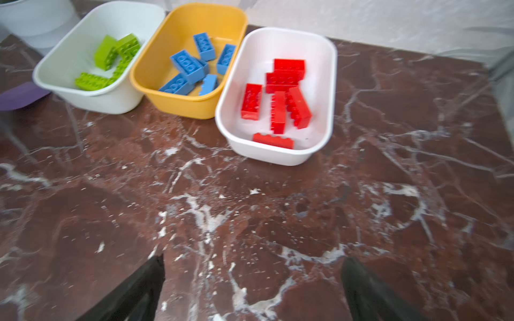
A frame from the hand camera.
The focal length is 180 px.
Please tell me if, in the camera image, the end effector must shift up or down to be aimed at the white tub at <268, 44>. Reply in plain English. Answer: Up, in the camera frame.
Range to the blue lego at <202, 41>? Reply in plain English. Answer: The depth is 39.3 cm.
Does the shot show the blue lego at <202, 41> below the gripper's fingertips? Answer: No.
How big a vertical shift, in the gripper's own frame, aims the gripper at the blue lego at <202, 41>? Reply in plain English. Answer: Move 12.8 cm up.
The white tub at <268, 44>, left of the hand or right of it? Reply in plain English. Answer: Right, I think.
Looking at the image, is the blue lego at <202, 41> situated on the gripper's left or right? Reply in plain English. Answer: The blue lego at <202, 41>? left.
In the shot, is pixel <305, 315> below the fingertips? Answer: Yes.
